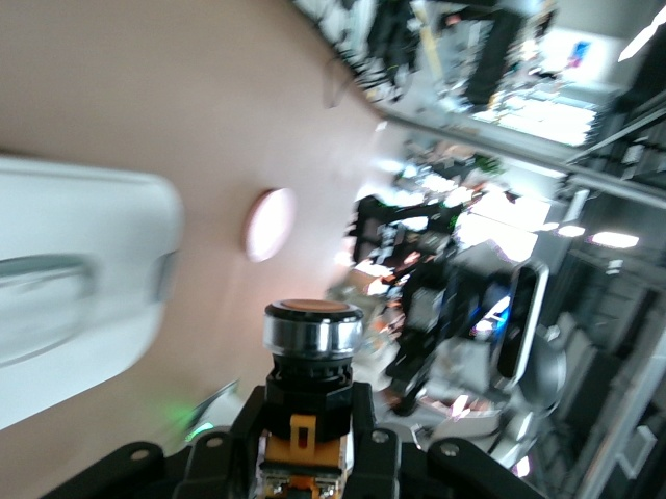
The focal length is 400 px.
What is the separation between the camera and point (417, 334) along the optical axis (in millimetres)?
402

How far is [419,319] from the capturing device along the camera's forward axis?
40.1 cm

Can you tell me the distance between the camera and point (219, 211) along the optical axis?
80.0 centimetres

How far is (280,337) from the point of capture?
138 millimetres

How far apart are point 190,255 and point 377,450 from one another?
28.20 inches

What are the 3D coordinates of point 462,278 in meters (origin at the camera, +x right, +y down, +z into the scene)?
(0.125, 0.024, 0.399)

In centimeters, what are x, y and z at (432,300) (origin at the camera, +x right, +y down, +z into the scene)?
(9.5, 4.6, 39.9)

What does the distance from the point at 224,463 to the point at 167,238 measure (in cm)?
41.5

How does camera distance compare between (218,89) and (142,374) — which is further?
(142,374)

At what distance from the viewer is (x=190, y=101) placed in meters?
0.622

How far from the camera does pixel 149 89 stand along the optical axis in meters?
0.545

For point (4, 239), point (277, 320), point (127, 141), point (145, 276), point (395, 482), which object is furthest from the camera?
point (127, 141)

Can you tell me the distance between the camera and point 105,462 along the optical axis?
0.108 meters

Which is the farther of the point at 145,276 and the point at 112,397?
the point at 112,397

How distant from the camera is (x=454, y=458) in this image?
10.4 centimetres

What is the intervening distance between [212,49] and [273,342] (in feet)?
2.043

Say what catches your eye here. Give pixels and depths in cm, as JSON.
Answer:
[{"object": "switch", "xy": [313, 331], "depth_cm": 13.6}]

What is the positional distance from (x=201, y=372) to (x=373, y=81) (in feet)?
3.262
